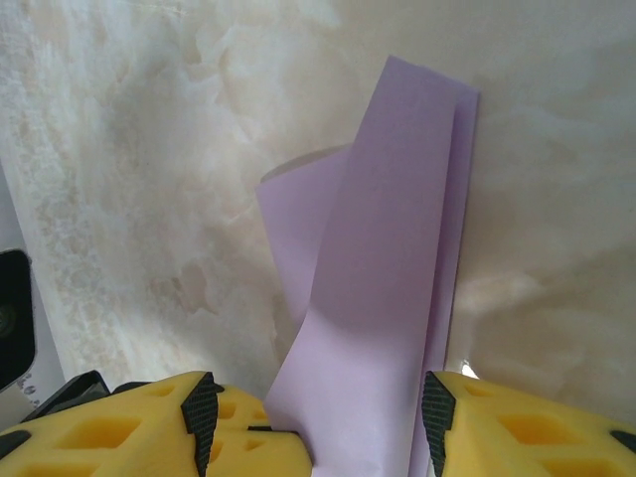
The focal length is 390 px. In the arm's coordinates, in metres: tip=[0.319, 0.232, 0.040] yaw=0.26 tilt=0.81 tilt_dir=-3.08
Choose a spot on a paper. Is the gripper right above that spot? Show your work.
Paper: pixel (365, 243)
Spot straight below the gripper: (376, 354)
Offset right in the image ≈ -0.008 m
Offset up in the image ≈ 0.030 m
Image right, in the arm's axes = (cos(yaw), sin(yaw)) = (cos(0.26), sin(0.26)) = (0.966, 0.257)
Image up, in the arm's axes = (-sin(yaw), cos(yaw)) = (-0.257, 0.966)
Move = offset right · image right + offset up · image up = -0.008 · (0.966, 0.257) + 0.030 · (-0.257, 0.966) = (-0.015, 0.027) m
New position = tip + move = (0.319, 0.232) + (-0.015, 0.027) = (0.304, 0.259) m
Distance to move = √((-0.015)² + 0.027²) = 0.031 m
Lined up (within 0.02 m)? 0.031 ≥ 0.02, so no
